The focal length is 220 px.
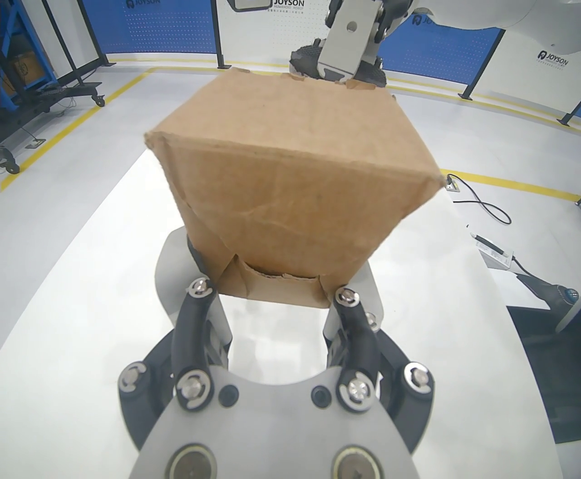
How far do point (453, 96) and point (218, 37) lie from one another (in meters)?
2.79

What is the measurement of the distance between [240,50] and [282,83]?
3.15m

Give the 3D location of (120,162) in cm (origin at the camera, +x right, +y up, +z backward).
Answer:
(-101.0, 52.4, -135.6)

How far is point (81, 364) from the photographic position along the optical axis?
19.7 centimetres

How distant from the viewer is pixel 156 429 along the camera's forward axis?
0.166ft

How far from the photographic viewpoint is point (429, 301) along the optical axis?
0.885 feet

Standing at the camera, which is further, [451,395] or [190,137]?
[451,395]

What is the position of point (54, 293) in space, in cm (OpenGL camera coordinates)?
(-25.9, -5.8, -23.5)

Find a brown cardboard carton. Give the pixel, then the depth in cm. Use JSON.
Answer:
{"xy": [293, 173], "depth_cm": 5.7}

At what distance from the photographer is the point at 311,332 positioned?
0.772 feet

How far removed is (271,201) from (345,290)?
0.05m

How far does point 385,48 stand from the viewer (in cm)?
220.9

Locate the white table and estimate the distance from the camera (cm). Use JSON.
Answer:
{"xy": [68, 295], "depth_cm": 23.5}

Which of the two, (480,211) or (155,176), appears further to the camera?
(480,211)

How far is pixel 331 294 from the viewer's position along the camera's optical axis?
0.10 metres

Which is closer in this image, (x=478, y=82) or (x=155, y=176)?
(x=155, y=176)

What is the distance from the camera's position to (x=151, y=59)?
2516mm

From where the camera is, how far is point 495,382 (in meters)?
0.22

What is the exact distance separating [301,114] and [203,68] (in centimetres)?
327.4
